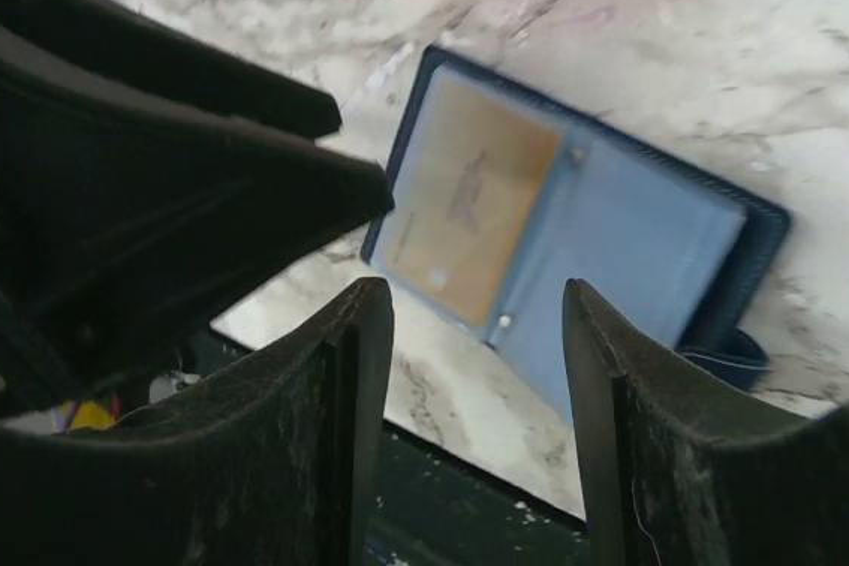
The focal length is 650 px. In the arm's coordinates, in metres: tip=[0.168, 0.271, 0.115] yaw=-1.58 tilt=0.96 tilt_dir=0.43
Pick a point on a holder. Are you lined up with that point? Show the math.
Holder: pixel (637, 252)
Spot straight below the gripper: (618, 254)
Offset right in the picture ≈ 0.007 m
Offset up in the picture ≈ 0.001 m
Picture right, in the arm's axes = (cos(yaw), sin(yaw)) = (cos(-1.58), sin(-1.58)) = (-0.009, -1.000)
Picture up, in the arm's axes = (-sin(yaw), cos(yaw)) = (1.000, -0.009)
Move = offset right × picture right + offset up × picture up = 0.007 × (-0.009, -1.000) + 0.001 × (1.000, -0.009) = (0.001, -0.007) m
Target = tip + move = (0.168, 0.271) + (0.001, -0.007) = (0.169, 0.264) m
Distance to move = √(0.001² + (-0.007)²) = 0.007 m
Lined up (within 0.02 m)? 0.007 < 0.02, so yes
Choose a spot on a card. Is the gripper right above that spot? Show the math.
Card: pixel (473, 199)
Spot straight below the gripper: (618, 254)
Offset right in the picture ≈ -0.061 m
Offset up in the picture ≈ 0.018 m
Picture right, in the arm's axes = (cos(yaw), sin(yaw)) = (cos(-1.58), sin(-1.58)) = (-0.009, -1.000)
Picture up, in the arm's axes = (-sin(yaw), cos(yaw)) = (1.000, -0.009)
Move = offset right × picture right + offset up × picture up = -0.061 × (-0.009, -1.000) + 0.018 × (1.000, -0.009) = (0.019, 0.061) m
Target = tip + move = (0.168, 0.271) + (0.019, 0.061) = (0.187, 0.332) m
Distance to move = √(0.019² + 0.061²) = 0.064 m
Lined up (within 0.02 m)? 0.064 ≥ 0.02, so no
